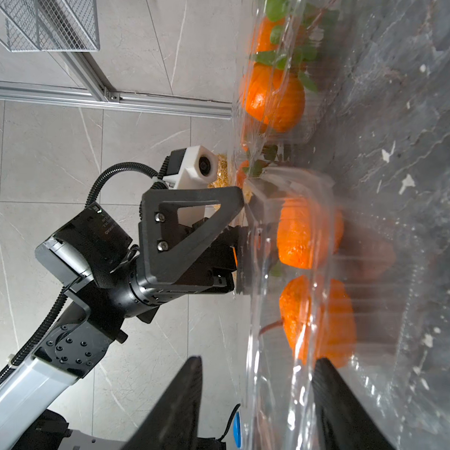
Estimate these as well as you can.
Moving straight along its axis, the tool tip reaches the level of the container at pixel (367, 250) after 3.1 inches.
The lateral offset of the container at pixel (367, 250) from the gripper fingertips is 2.7 inches to the right.
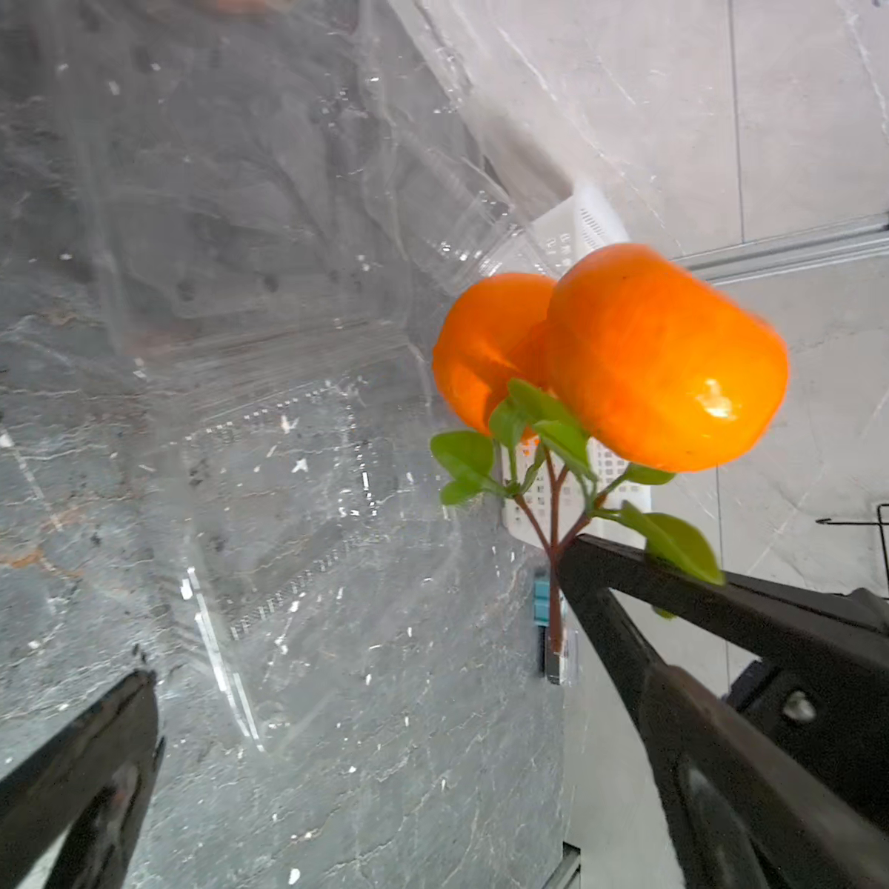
Moving straight along its axis, the tool tip reaches the level of the orange at pixel (667, 365) after 1.8 inches.
The lateral offset of the orange at pixel (667, 365) from the gripper fingertips is 2.4 inches to the right.
